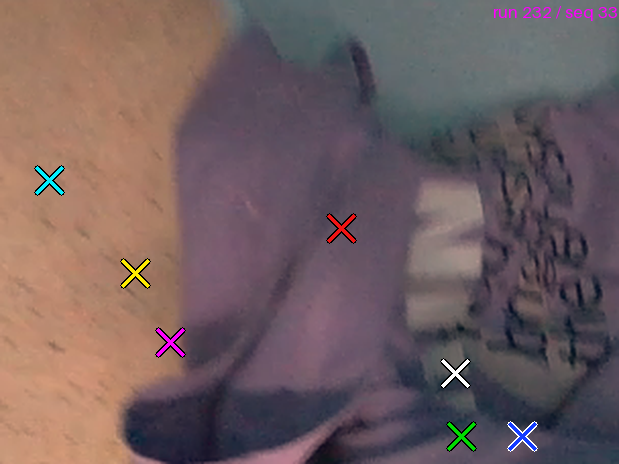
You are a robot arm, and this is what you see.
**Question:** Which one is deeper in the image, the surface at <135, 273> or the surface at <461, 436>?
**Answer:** The surface at <135, 273>.

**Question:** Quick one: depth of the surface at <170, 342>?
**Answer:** Approximately 29.6 cm.

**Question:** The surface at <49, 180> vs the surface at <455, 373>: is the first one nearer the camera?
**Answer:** No.

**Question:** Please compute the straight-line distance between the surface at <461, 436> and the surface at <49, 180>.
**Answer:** Approximately 19.2 cm.

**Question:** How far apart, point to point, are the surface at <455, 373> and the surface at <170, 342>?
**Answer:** Approximately 10.4 cm.

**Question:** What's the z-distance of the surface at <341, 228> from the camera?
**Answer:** Approximately 21.4 cm.

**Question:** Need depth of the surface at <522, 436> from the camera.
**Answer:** Approximately 21.9 cm.

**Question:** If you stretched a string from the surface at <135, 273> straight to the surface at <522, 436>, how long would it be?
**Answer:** Approximately 15.4 cm.

